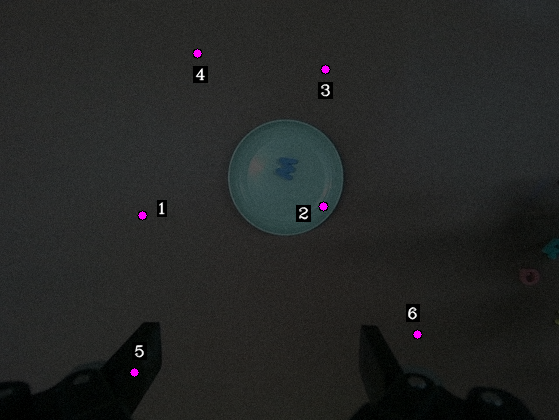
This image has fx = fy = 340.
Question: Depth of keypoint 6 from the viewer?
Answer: 644mm

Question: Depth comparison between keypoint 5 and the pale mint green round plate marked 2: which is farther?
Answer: the pale mint green round plate marked 2

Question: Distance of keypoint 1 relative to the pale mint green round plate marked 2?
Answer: 330mm

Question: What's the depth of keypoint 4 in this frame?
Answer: 586mm

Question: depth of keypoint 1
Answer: 620mm

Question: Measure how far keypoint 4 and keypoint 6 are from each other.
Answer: 653mm

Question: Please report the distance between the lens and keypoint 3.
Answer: 587mm

